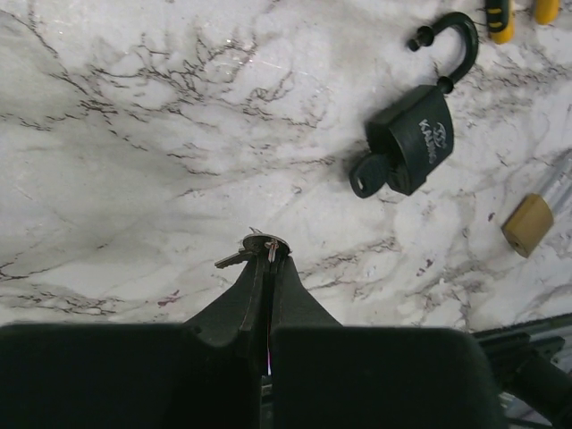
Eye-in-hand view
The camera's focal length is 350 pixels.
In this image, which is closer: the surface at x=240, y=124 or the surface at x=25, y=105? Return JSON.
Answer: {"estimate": "surface at x=25, y=105"}
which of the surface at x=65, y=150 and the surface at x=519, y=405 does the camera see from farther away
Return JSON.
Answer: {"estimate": "surface at x=519, y=405"}
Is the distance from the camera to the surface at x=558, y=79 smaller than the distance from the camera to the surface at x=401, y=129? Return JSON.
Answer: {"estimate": false}
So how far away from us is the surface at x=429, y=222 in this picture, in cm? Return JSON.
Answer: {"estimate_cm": 29.0}
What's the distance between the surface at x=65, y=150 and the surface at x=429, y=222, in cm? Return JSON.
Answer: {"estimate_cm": 25.7}
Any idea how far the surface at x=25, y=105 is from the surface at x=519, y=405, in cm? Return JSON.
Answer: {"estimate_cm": 70.5}
